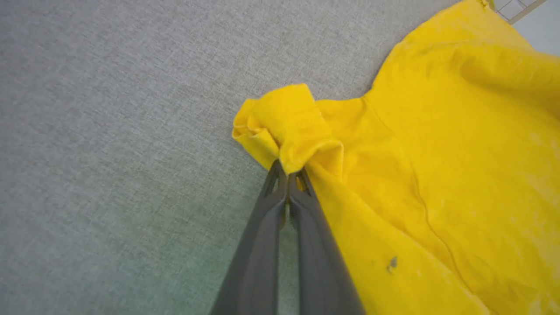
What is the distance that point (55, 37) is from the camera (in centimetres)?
10.8

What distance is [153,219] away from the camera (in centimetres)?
9.8

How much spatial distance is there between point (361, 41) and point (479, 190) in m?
0.131

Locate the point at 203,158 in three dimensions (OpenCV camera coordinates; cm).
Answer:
(-3.8, 0.4, 10.8)

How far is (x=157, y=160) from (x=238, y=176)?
1.58 inches

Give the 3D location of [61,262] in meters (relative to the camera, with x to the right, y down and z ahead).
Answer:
(-0.095, 0.049, 0.086)

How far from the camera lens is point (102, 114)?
10.3 cm

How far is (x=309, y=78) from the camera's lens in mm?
133

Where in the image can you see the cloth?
[297,131]

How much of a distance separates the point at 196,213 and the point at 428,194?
131mm

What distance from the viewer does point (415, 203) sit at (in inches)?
4.80

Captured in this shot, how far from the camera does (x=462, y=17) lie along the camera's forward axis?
0.607 ft

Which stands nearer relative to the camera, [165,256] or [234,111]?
[165,256]

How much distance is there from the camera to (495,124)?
0.523 feet

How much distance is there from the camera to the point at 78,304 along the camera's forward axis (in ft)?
0.277

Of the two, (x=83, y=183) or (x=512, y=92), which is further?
(x=512, y=92)

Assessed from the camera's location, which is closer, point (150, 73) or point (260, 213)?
point (260, 213)

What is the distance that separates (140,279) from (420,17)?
0.888ft
